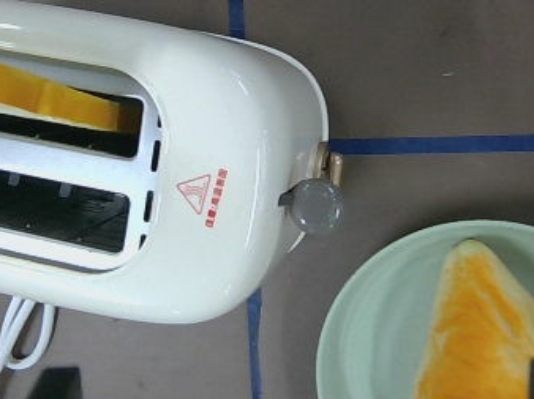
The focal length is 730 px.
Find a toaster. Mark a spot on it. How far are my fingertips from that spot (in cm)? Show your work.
Where the fingertips would meet: pixel (300, 377), depth ≈ 16.0 cm
Toaster: pixel (160, 223), depth ≈ 30.6 cm
Forward = object depth - fingertip depth = 30.6 - 16.0 = 14.6 cm
Right of the fingertips ≈ -4.8 cm
Down from the fingertips ≈ -1.2 cm
Straight-line distance = √(forward² + right² + down²) = √(14.6² + (-4.8)² + (-1.2)²) = 15.4 cm
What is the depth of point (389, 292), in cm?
45.0
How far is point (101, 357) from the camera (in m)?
0.506
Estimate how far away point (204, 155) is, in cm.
30.0
